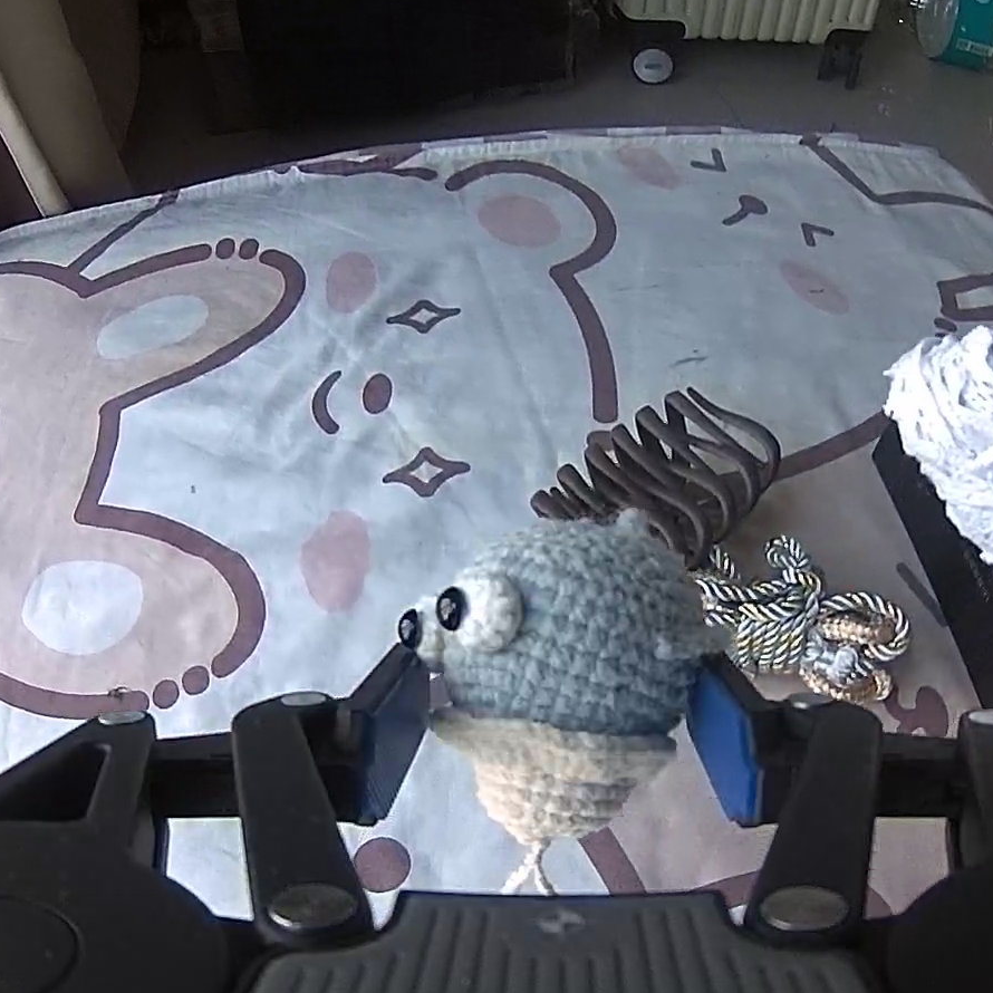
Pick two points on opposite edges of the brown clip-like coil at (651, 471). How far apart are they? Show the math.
Real size ≈ 6.5 cm
Opposite edges: (602, 429), (727, 536)
Size in pixels = √((727 - 602)² + (536 - 429)²) = 165 px
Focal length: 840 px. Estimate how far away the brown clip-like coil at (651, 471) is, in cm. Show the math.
Distance = focal length · real size / size in pixels = 840 · 6.5 / 165 = 33.1 cm
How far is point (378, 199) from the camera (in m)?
0.473
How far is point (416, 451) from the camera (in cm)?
37.4
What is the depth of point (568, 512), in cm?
30.3
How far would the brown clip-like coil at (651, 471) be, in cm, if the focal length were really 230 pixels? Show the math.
Distance = focal length · real size / size in pixels = 230 · 6.5 / 165 = 9.1 cm
